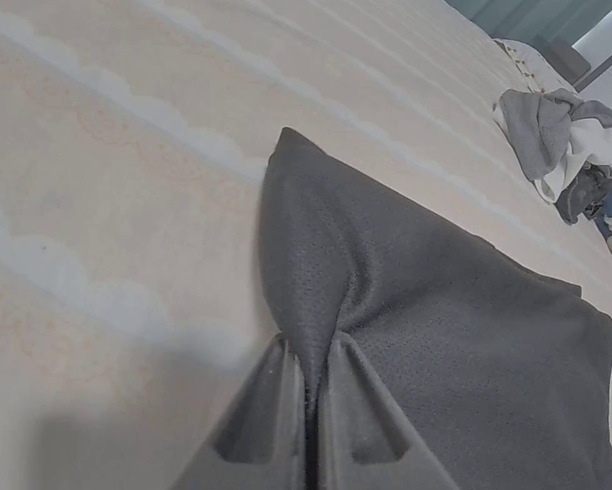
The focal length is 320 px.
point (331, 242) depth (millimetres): 124
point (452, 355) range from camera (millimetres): 142
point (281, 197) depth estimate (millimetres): 126
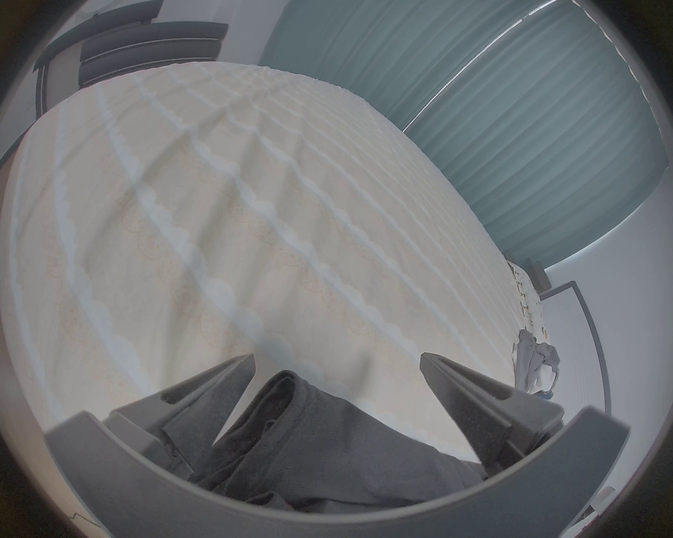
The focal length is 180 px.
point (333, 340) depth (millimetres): 136
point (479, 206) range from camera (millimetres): 1155
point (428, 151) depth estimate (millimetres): 1125
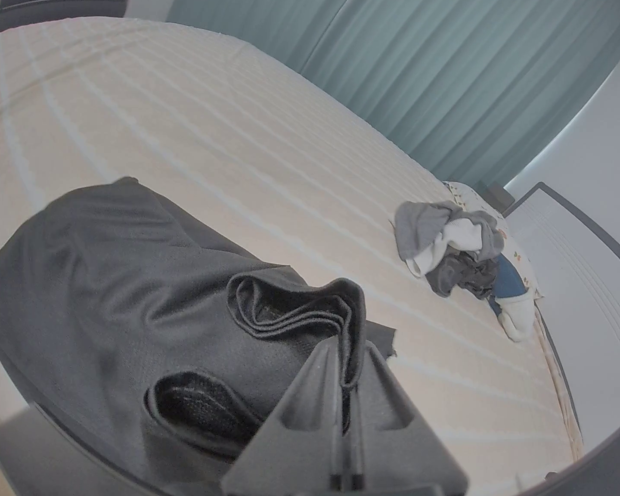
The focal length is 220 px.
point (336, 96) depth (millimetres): 1349
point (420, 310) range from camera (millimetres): 304
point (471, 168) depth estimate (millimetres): 1295
